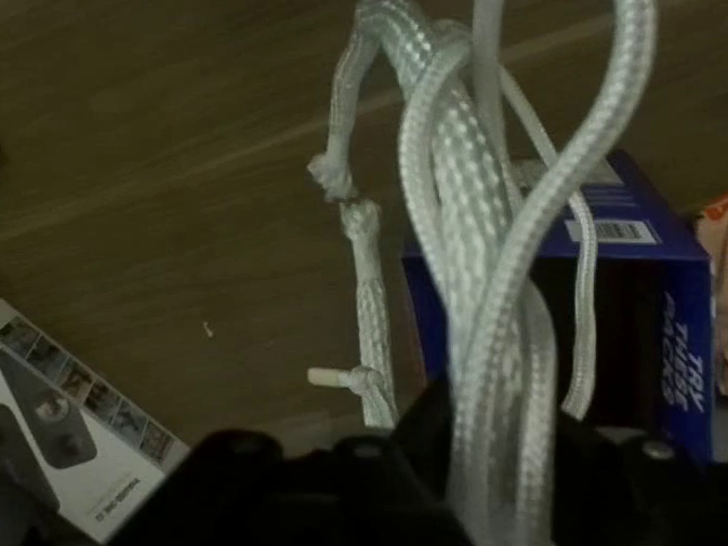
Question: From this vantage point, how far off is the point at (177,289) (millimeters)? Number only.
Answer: 705

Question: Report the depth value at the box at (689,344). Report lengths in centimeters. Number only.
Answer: 49.9

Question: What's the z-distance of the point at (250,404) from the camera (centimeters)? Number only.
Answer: 74.5

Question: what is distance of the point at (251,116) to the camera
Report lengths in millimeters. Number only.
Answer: 641

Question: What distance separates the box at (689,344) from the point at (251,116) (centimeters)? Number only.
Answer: 36.6

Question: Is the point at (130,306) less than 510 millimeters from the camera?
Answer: no

